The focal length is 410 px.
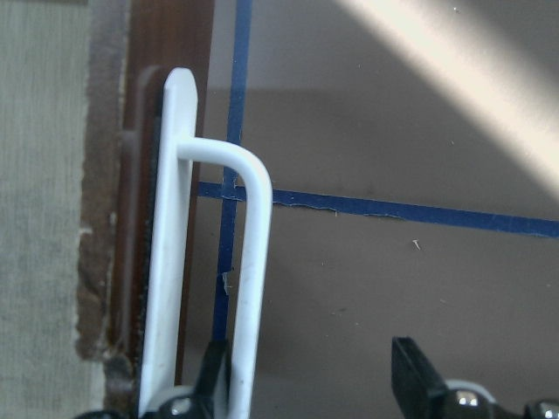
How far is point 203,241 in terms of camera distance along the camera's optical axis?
275 millimetres

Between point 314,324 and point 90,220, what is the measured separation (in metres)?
0.193

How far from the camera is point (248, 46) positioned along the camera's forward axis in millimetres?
259

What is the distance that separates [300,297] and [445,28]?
0.185 m

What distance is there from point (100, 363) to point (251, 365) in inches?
1.77

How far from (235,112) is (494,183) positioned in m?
0.164

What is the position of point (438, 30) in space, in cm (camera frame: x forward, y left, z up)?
(23.6, -9.2, 10.5)

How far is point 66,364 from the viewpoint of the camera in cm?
17.4

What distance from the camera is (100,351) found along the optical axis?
0.103 meters

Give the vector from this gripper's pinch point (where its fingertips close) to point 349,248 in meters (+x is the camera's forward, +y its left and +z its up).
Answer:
(0.096, -0.031, 0.034)

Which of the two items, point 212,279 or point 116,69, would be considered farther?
point 212,279

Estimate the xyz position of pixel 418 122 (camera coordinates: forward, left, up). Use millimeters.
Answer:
(242, -82, 53)

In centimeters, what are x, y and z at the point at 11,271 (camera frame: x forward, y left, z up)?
(17.1, 11.4, -2.5)

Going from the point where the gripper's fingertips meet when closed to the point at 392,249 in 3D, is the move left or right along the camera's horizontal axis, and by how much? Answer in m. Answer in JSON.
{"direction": "right", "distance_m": 0.057}

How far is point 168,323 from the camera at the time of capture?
0.131 meters

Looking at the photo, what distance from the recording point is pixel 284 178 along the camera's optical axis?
26.1cm

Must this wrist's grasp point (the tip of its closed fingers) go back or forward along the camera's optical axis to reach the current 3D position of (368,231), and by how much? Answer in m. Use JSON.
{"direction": "forward", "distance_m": 0.093}

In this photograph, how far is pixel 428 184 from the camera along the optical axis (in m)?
0.244

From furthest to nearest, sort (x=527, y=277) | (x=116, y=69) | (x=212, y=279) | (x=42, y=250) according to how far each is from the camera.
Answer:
(x=212, y=279)
(x=527, y=277)
(x=42, y=250)
(x=116, y=69)

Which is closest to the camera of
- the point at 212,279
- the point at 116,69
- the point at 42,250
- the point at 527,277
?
the point at 116,69

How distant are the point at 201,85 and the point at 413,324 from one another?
190 mm

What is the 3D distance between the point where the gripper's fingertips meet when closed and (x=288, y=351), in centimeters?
11.4

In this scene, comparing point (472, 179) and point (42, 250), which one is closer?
point (42, 250)

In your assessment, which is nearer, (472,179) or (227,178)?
(472,179)

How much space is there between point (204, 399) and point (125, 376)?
24 millimetres

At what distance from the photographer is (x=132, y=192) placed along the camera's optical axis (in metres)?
0.104

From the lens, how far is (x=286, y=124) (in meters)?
0.258
